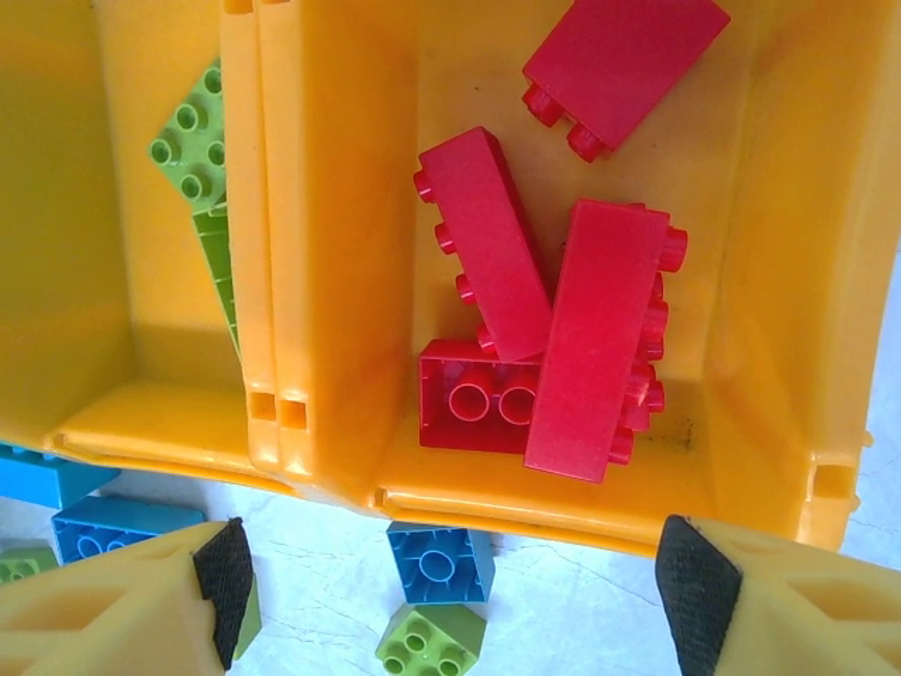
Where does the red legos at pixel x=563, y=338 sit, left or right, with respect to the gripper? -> right
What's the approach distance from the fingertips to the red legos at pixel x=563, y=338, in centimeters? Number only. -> 4.8
